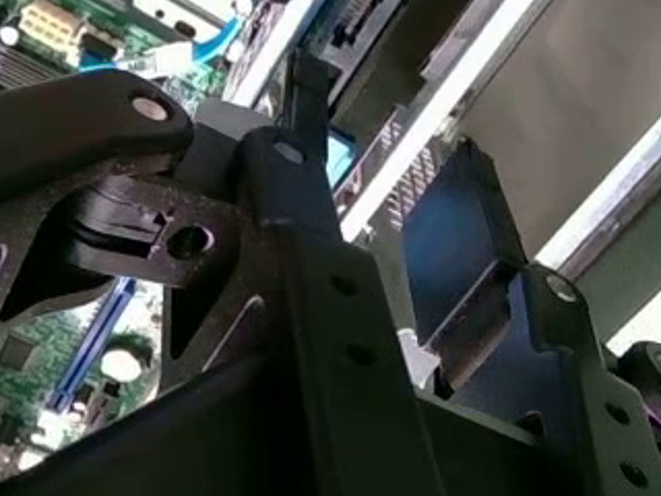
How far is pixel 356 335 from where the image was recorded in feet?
0.28

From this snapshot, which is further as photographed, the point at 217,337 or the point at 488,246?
the point at 488,246

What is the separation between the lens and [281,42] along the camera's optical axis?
0.18m

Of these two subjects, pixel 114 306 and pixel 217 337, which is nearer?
pixel 217 337

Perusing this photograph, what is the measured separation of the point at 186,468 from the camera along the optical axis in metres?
0.07

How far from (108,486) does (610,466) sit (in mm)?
51

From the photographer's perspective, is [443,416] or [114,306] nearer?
[443,416]

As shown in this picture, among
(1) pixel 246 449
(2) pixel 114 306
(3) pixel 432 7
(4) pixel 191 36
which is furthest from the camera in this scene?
(2) pixel 114 306

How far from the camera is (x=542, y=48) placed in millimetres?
304

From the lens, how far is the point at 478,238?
0.14m

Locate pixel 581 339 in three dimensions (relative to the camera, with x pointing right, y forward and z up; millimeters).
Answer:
(35, 115, -13)

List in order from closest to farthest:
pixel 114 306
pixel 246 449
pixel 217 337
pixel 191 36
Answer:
pixel 246 449 → pixel 217 337 → pixel 191 36 → pixel 114 306

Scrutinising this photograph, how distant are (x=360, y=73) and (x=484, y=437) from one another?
109 millimetres

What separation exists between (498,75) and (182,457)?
28.7cm

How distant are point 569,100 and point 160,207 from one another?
0.616 feet

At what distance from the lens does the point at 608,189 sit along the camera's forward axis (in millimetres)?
182

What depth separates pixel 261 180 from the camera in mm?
108

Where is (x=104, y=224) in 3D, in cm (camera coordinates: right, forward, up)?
(-3.0, 10.8, 0.3)

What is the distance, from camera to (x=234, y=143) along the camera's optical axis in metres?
0.12

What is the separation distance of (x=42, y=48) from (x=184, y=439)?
0.900 ft

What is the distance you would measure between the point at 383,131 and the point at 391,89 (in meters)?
0.01

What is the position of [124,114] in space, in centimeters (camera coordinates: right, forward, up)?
(-2.6, 10.5, 1.7)

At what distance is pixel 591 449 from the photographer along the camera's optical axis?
87 millimetres
